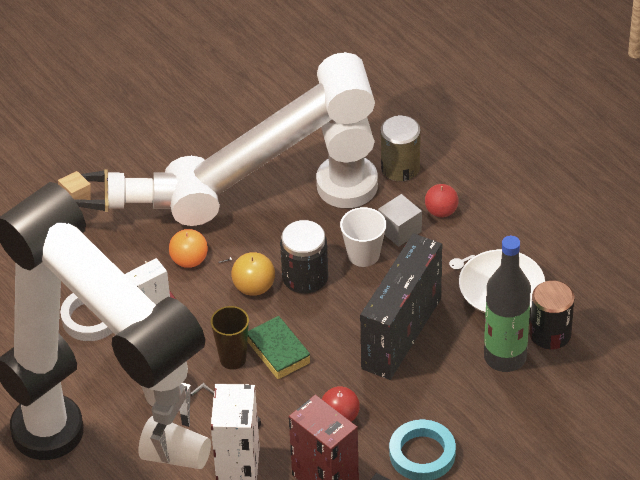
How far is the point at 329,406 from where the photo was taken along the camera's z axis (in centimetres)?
387.6

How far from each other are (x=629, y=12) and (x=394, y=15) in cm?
47.4

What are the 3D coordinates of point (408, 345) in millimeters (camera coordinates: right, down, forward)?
(157, 187, 4150)

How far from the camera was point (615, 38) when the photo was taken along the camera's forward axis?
468.1 centimetres

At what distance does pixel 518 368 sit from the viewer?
4.129 m

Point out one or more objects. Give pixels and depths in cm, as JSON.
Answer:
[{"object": "box", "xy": [235, 432], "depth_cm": 385.7}, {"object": "cup", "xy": [177, 446], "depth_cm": 363.9}]

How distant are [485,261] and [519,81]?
49.8cm

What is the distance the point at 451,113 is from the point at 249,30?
0.467 m

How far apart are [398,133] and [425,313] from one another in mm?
382

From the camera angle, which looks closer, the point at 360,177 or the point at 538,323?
the point at 538,323

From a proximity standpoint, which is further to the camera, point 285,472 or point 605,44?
point 605,44

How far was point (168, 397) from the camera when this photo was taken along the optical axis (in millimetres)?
3553

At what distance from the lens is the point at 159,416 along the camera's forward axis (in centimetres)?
356.9

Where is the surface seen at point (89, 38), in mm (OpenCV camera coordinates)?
(-464, -406, 4722)

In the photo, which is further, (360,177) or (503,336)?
(360,177)

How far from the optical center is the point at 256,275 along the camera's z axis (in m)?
4.208

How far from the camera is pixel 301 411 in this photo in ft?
12.699

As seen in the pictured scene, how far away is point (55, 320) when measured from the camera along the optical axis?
376.8 cm
